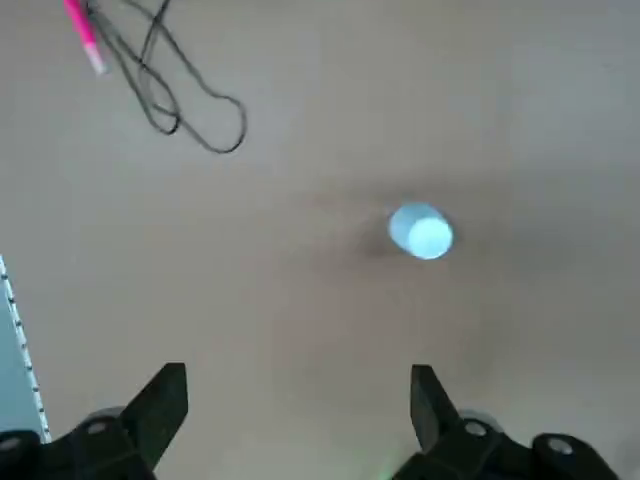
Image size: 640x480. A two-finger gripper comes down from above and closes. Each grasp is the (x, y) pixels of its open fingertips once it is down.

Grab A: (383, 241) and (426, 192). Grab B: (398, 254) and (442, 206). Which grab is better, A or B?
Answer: B

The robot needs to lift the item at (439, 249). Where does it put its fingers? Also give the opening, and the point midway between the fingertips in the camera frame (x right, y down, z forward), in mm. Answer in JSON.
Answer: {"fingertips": [[400, 255], [441, 206]], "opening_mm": 85, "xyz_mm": [136, -19, 531]}

